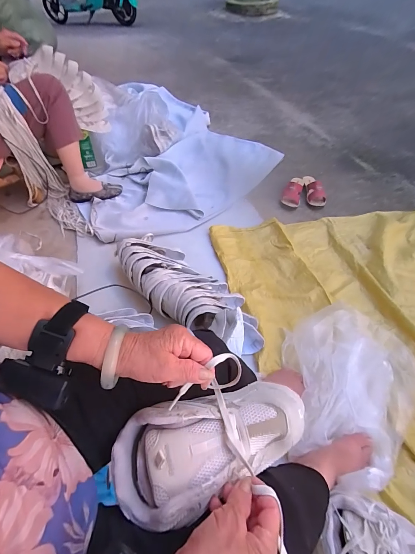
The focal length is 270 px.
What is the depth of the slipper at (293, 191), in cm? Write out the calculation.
Edges: (296, 177), (289, 207)
Actual span across the view ~ 14.6 cm
Apparent span = sqrt((296 - 289)**2 + (207 - 177)**2) = 31 px
Distance from the camera = focal length * actual span / apparent span = 270 * 14.6 / 31 = 127.2 cm
